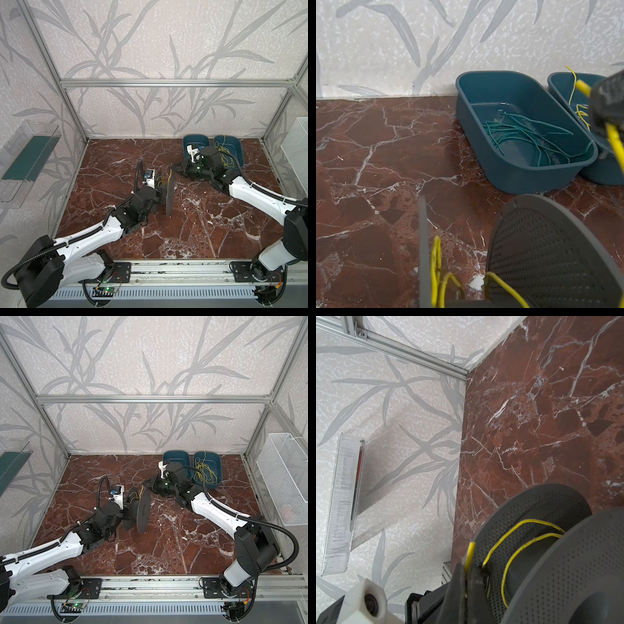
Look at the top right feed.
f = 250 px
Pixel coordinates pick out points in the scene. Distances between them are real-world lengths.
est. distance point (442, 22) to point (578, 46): 13.2 inches.
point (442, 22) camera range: 19.8 inches.
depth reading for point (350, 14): 17.0 inches.
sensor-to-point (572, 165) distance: 14.2 inches.
